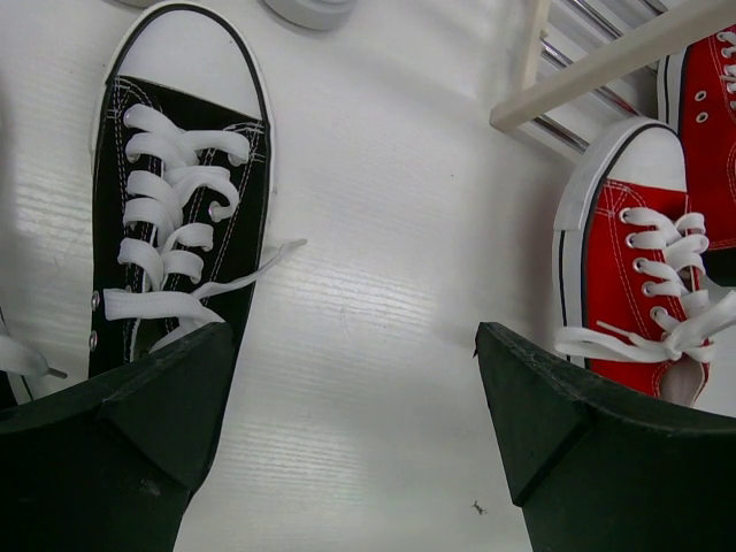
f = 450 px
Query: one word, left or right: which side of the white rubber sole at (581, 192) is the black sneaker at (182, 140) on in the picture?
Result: left
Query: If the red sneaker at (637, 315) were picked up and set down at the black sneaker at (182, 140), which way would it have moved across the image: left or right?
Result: left
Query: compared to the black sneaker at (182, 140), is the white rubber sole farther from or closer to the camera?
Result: farther
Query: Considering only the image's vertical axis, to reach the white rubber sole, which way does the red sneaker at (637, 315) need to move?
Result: up
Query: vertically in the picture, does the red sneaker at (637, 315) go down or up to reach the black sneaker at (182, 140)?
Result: up
